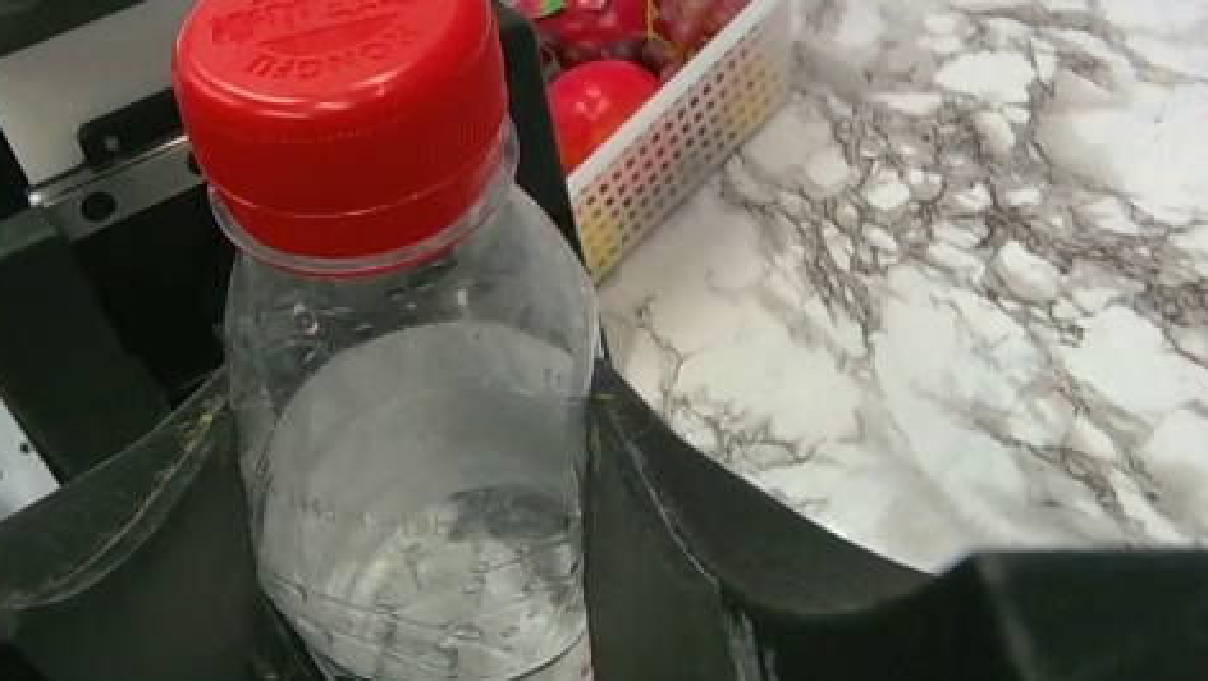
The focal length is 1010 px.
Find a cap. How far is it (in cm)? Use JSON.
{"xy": [341, 90], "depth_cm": 8.8}
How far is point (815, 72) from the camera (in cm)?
64.8
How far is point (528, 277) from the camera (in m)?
0.117
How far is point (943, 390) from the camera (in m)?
0.468
